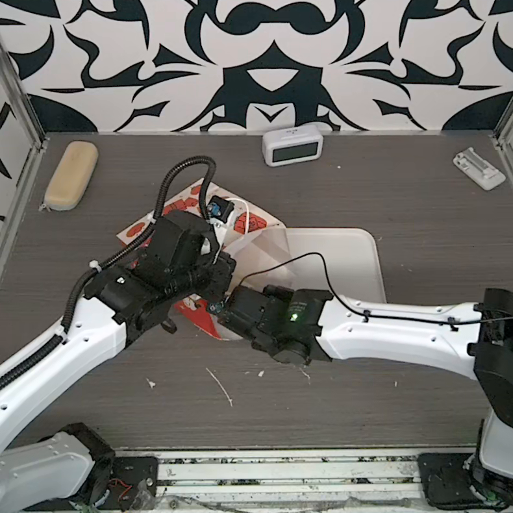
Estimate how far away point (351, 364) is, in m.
0.881
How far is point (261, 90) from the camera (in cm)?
117.1
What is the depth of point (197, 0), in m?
1.008
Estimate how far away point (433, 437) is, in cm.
79.9
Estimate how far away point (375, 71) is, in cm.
115.6
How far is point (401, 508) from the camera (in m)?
0.730
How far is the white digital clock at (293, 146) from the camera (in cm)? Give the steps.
Opposite edges: (261, 150), (325, 141)
Actual span ≈ 15.2 cm
Apparent span = sqrt((325 - 261)^2 + (150 - 141)^2) = 65 px
Focal length ≈ 490 px
Distance = focal length * actual span / apparent span = 490 * 15.2 / 65 = 114.6 cm
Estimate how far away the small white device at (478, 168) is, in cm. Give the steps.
Opposite edges: (457, 151), (498, 186)
Actual span ≈ 12.0 cm
Apparent span = sqrt((498 - 457)^2 + (186 - 151)^2) = 54 px
Distance = focal length * actual span / apparent span = 490 * 12.0 / 54 = 108.9 cm
